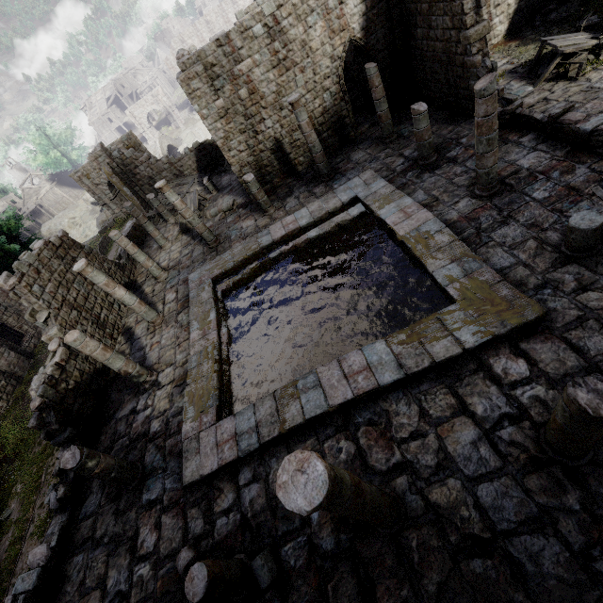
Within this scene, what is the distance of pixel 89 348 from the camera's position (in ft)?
32.2

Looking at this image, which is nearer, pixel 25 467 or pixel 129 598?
pixel 129 598

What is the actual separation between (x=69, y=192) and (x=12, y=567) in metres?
73.6

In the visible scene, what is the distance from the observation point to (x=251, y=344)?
436 inches

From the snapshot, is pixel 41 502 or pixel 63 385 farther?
pixel 41 502

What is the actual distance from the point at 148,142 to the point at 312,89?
54445mm

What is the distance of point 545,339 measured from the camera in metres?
6.59

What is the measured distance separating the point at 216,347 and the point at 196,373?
1.12m

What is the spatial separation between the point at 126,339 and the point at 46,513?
7.59 meters

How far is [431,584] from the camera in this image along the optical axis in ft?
16.7

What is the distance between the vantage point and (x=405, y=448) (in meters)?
6.43

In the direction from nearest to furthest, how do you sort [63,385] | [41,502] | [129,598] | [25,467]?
[129,598] → [63,385] → [41,502] → [25,467]

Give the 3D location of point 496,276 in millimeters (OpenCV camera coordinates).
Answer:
(4963, -637, 7691)

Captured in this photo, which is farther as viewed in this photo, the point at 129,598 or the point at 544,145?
the point at 544,145

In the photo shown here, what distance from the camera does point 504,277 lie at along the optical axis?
7906mm

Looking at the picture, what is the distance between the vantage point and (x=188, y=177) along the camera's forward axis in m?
24.8

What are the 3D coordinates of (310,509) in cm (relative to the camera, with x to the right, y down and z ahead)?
(9, 203, 295)

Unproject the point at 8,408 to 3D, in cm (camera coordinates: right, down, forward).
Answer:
(-1922, 703, 1981)

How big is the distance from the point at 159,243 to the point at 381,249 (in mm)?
14400

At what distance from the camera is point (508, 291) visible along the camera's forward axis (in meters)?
7.32

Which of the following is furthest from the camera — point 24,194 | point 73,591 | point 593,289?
point 24,194

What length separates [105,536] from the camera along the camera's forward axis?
8555mm

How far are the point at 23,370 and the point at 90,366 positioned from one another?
562 inches
